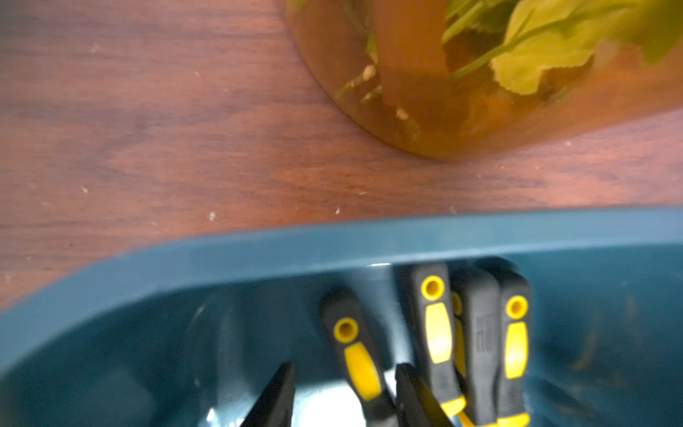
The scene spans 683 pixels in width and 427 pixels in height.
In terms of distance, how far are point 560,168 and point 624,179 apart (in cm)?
3.4

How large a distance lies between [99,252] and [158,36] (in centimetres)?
7.5

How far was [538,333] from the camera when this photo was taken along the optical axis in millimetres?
101

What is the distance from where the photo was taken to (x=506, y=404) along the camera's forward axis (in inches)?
3.77

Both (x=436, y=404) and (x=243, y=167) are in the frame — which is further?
(x=243, y=167)

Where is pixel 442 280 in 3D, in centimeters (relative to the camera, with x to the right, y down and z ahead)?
(3.7, 1.7, 8.8)

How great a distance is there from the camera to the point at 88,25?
8.1 centimetres

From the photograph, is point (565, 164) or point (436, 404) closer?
point (436, 404)

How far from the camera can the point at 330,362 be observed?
97 mm

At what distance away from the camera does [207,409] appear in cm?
9.1

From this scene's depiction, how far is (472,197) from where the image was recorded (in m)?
0.103

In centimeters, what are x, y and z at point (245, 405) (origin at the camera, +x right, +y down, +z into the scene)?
(-3.8, 6.5, 9.5)

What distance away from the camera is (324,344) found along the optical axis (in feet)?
0.315

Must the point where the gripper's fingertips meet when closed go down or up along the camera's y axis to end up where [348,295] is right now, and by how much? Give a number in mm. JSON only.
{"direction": "up", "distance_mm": 28}

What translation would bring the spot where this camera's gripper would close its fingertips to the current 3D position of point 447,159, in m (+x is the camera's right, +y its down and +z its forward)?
(0.044, -0.078, 0.005)

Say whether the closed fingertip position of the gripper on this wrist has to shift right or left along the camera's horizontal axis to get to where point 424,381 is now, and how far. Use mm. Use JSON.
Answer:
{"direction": "right", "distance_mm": 33}

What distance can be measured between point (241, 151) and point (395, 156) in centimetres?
6.0

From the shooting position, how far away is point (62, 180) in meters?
0.083

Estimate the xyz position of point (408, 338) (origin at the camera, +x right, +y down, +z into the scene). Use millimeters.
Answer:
(28, 43, 101)

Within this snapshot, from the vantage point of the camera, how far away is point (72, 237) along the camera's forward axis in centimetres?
8.5

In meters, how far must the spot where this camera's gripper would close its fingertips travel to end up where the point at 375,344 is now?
0.016

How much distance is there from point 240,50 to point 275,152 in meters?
0.036

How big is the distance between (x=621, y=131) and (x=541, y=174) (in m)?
0.044

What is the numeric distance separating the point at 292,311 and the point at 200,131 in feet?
0.234
